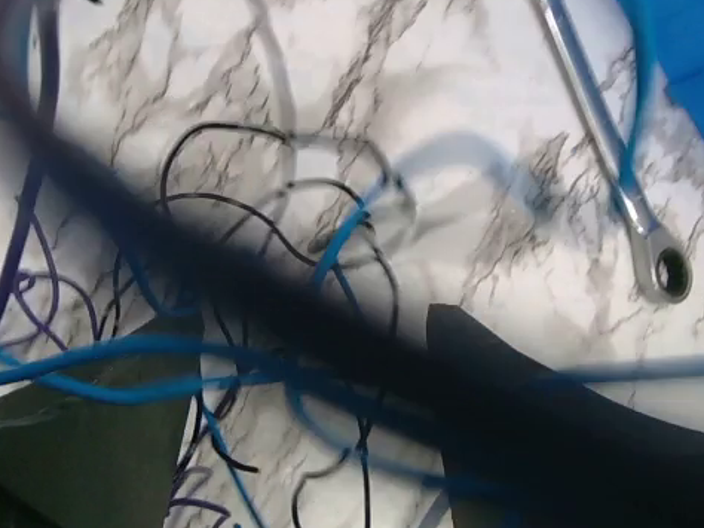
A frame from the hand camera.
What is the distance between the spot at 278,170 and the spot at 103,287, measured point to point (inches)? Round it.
3 in
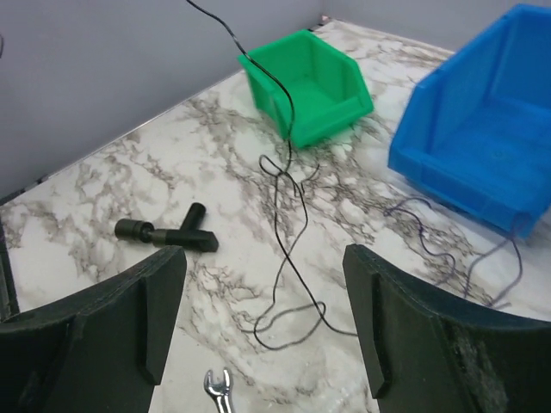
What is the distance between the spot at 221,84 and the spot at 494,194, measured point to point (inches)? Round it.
19 in
